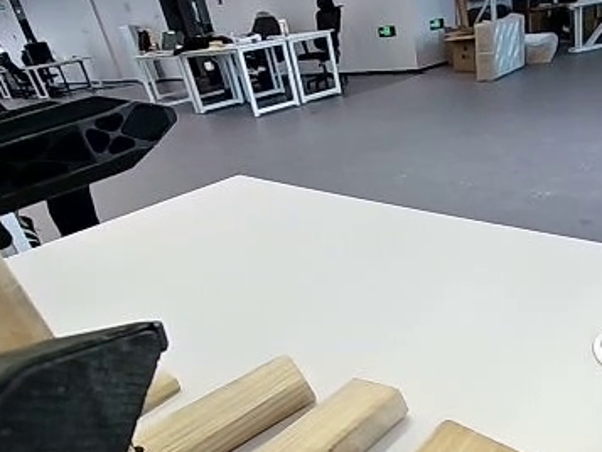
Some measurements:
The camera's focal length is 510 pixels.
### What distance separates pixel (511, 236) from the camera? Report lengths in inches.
Around 18.3 inches.

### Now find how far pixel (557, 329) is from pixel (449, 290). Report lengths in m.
I'd say 0.100 metres.

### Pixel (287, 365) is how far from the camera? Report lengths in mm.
Roughly 328 millimetres.

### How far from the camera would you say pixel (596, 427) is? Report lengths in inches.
The camera is 9.2 inches from pixel (596, 427).

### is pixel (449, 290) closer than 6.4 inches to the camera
Nope.

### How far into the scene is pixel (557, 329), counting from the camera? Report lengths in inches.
Estimated at 12.5 inches.

